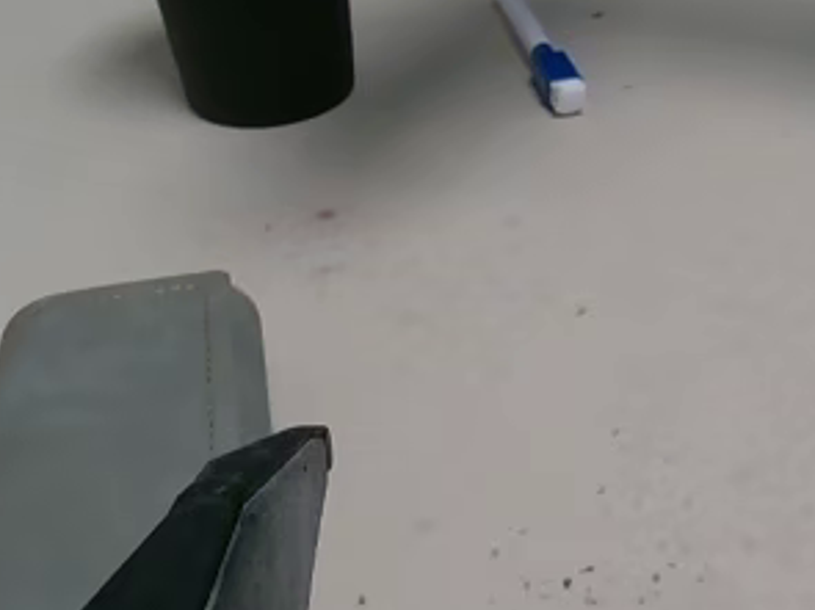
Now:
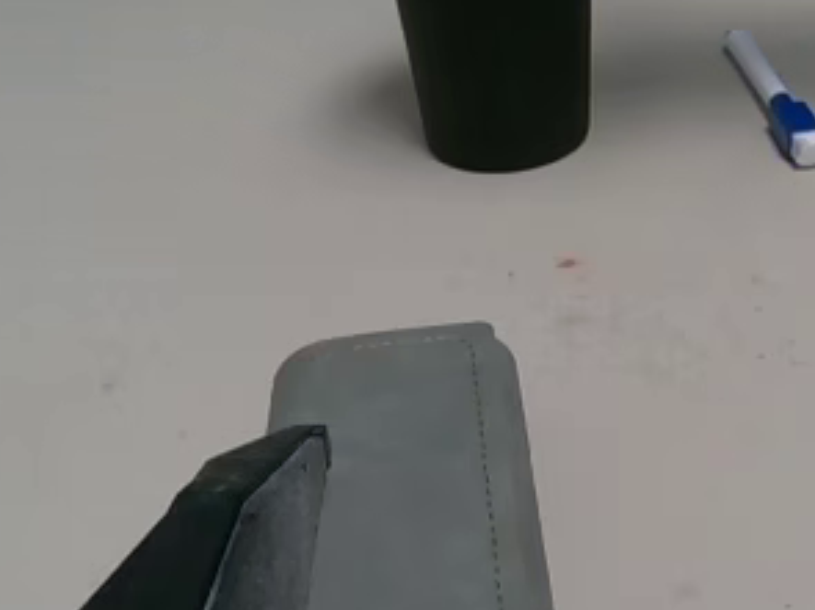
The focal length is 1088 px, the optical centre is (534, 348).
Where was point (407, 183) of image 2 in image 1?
[162, 142]
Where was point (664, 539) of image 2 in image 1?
[406, 477]
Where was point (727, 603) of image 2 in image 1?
[465, 533]
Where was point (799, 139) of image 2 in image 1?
[557, 87]
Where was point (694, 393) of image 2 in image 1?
[444, 335]
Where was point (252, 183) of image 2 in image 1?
out of view
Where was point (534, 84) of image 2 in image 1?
[290, 35]
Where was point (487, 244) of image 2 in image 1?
[244, 198]
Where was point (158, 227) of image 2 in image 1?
out of view
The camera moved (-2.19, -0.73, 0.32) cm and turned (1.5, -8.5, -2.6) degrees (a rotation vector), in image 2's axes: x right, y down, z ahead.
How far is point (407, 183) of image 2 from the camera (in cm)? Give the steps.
Same point in image 1: (162, 142)
Lens distortion: small
Corrected for the turn = (162, 142) rotated by (-1.5, 8.5, 2.6) degrees = (345, 166)
Parallax in x = 345 - 407 = -62 px
Pixels from centre = 345 - 534 = -189 px
Depth = (focal length × move right - pixels from centre × move ahead) / parallax = (1088 × (-2.19) - (-189) × 0.32) / (-62) = (-2382.72 - (-60.48)) / (-62) = -2322.24 / (-62) = 37.5 cm
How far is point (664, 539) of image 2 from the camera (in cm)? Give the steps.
Same point in image 1: (406, 477)
Lens distortion: small
Corrected for the turn = (406, 477) rotated by (-1.5, 8.5, 2.6) degrees = (561, 503)
Parallax in x = 561 - 664 = -103 px
Pixels from centre = 561 - 534 = 27 px
Depth = (focal length × move right - pixels from centre × move ahead) / parallax = (1088 × (-2.19) - 27 × 0.32) / (-103) = (-2382.72 - 8.64) / (-103) = -2391.36 / (-103) = 23.2 cm
